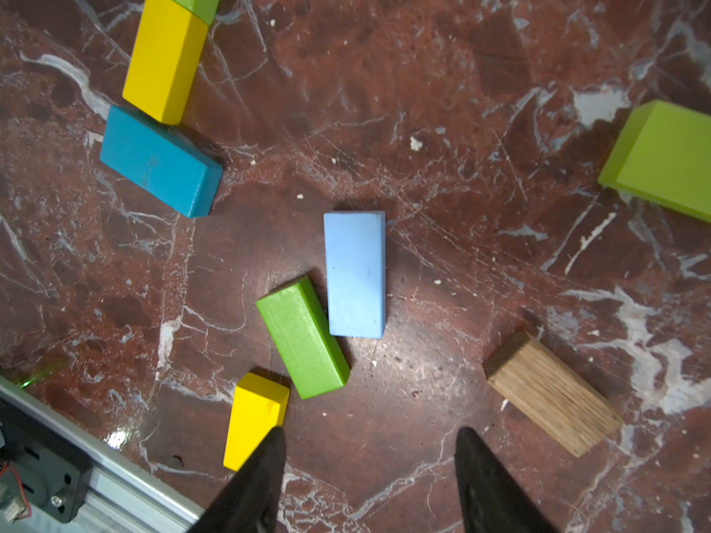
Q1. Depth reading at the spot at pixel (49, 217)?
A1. Looks like 0.206 m.

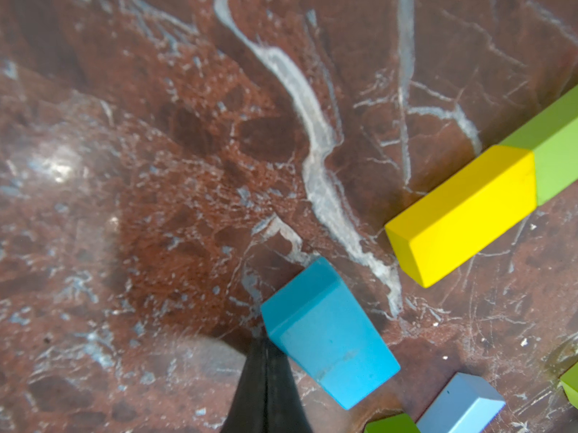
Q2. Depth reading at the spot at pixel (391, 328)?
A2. Looks like 0.119 m.

